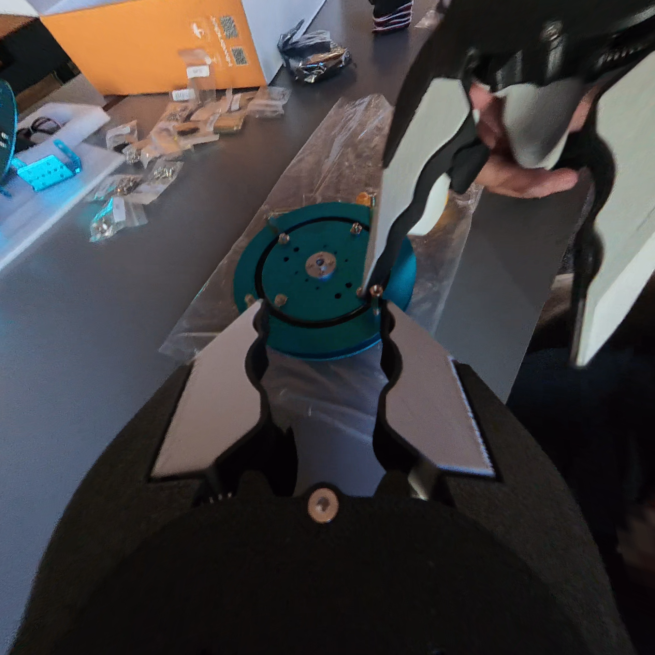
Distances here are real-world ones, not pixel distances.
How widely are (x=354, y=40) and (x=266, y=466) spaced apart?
510 mm

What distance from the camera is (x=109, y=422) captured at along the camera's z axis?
183 millimetres

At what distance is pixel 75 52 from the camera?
36.6 cm

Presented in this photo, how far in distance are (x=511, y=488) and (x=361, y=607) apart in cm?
3.9

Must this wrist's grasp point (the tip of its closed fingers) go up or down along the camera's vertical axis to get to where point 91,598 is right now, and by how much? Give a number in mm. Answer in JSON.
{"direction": "down", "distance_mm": 56}

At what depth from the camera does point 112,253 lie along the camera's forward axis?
0.842 feet

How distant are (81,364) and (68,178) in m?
0.255

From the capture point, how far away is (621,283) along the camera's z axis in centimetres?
9.0

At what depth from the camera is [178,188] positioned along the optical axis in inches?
11.18

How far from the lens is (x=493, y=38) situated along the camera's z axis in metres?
0.108

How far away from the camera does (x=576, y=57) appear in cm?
10.1

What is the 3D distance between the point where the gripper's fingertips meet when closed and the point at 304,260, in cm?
4.6

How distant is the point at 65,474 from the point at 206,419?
0.590ft

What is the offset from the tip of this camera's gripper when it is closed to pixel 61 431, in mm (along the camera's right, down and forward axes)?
(-180, 85, 33)

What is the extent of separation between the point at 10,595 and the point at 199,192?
0.311 meters

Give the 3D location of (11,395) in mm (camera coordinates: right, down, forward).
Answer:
(-236, 50, 205)

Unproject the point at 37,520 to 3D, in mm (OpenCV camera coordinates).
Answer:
(-172, 114, 163)

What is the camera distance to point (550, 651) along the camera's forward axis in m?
0.037

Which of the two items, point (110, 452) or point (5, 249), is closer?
point (110, 452)

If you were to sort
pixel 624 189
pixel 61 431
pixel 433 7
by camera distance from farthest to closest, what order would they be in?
pixel 433 7
pixel 61 431
pixel 624 189

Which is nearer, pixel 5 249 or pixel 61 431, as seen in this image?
pixel 61 431

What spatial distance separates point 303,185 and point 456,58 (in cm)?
15.9

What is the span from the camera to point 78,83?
17.92 inches

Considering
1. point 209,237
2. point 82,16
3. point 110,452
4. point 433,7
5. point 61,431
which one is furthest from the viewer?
point 433,7

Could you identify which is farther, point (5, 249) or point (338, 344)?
point (5, 249)

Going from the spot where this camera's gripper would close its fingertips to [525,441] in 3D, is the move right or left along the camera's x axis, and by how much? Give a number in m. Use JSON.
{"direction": "right", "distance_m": 0.048}

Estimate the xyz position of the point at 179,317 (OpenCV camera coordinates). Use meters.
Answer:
(-0.114, -0.008, 0.213)
